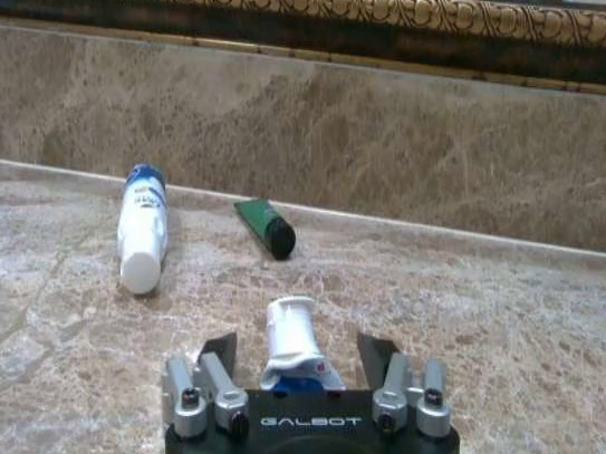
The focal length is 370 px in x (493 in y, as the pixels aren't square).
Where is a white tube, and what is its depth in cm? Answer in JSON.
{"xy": [144, 223], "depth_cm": 27.8}
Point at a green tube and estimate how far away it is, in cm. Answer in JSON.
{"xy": [268, 224], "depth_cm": 32.9}
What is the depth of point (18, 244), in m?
0.305
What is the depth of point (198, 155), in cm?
42.5
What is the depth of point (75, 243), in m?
0.316
